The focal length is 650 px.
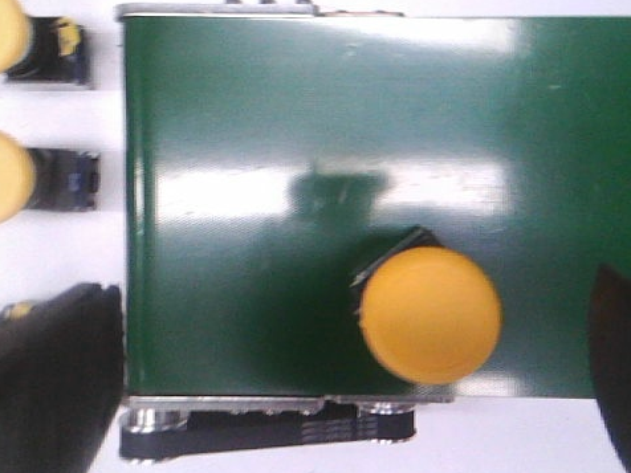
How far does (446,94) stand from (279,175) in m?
0.07

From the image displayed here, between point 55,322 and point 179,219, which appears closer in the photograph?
point 55,322

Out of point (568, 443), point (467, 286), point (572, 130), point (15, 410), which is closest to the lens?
point (15, 410)

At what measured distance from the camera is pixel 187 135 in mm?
253

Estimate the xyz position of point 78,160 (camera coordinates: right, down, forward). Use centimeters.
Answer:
(-10.7, -3.5, 30.3)

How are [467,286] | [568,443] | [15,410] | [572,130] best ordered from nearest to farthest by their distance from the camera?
[15,410] → [467,286] → [572,130] → [568,443]

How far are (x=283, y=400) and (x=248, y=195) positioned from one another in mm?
79

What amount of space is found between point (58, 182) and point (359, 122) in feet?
0.44

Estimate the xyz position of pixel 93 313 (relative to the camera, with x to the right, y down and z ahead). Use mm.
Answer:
(-35, 12, 108)

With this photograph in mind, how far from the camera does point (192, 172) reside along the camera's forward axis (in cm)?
25.4

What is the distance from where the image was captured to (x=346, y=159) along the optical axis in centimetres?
25.0

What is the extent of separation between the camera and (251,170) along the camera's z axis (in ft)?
0.83

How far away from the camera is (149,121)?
254 millimetres

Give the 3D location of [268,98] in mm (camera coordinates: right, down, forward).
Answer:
(-18, -53, 249)

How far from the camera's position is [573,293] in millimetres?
248

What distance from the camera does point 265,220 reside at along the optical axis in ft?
0.83

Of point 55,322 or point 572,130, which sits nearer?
point 55,322

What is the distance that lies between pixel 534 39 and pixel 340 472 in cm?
22.4

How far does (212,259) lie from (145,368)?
48 millimetres

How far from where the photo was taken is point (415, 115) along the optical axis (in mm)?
246

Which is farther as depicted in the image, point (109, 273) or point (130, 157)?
point (109, 273)

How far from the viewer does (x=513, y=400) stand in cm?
32.6

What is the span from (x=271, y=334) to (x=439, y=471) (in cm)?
13.3
